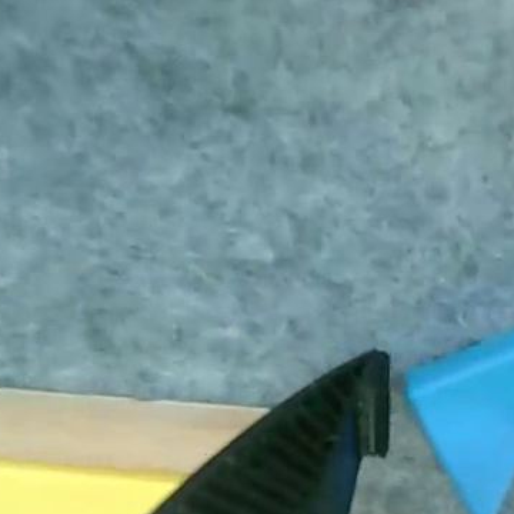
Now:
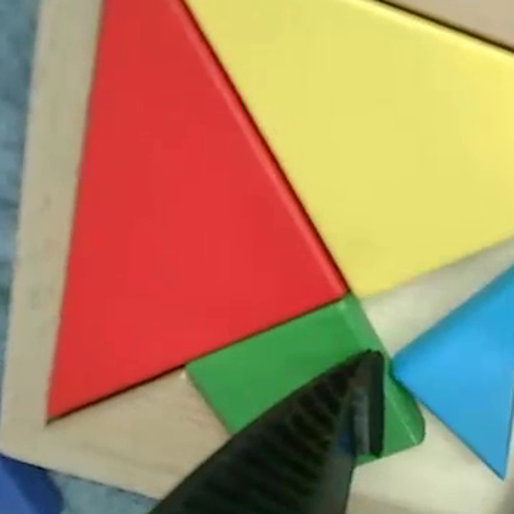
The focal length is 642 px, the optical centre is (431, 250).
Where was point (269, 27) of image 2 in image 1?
out of view
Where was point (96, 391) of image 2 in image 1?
out of view
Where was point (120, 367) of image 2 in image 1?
out of view
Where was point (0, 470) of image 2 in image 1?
out of view
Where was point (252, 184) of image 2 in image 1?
out of view
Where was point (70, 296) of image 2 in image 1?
out of view
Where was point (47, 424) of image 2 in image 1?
out of view
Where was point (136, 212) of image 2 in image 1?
out of view
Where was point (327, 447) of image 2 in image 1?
on the gripper
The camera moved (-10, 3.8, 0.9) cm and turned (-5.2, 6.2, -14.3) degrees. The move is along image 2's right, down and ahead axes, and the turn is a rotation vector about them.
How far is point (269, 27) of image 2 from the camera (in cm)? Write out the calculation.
Same point in image 1: out of view, so can't triangulate
Depth by eye ≈ 10.1 cm
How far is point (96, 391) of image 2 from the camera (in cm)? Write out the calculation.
Same point in image 1: out of view, so can't triangulate
Depth by eye ≈ 12.9 cm
